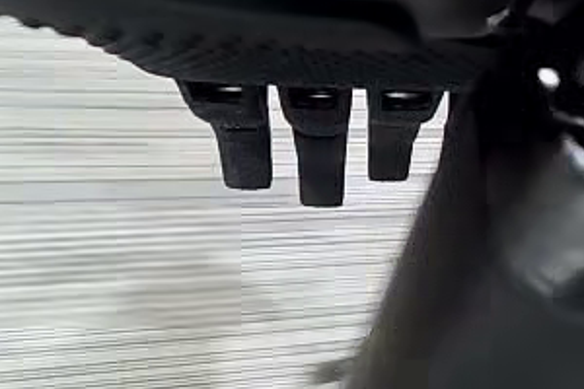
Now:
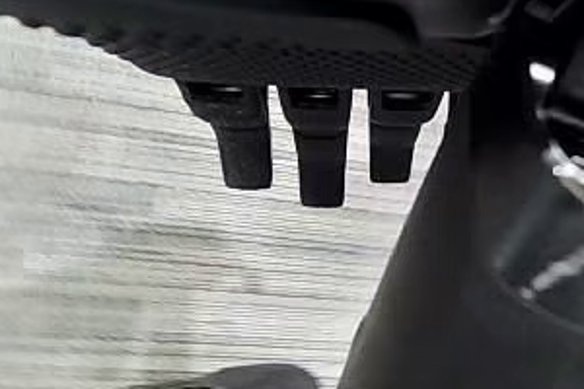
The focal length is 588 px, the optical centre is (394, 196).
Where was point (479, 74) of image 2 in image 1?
on the gripper
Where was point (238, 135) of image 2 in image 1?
on the gripper
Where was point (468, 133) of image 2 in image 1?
on the gripper
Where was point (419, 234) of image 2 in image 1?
on the gripper
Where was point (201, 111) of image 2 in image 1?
on the gripper
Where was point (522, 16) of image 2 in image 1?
on the gripper
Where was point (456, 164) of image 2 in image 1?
on the gripper
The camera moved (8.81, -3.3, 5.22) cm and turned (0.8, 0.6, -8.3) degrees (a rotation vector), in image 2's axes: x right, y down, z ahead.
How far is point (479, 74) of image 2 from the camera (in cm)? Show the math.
Same point in image 1: it moves with the camera, so can't triangulate
Depth by eye: about 8.2 cm
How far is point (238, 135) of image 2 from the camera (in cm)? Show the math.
Same point in image 1: it moves with the camera, so can't triangulate
Depth by eye: about 15.0 cm
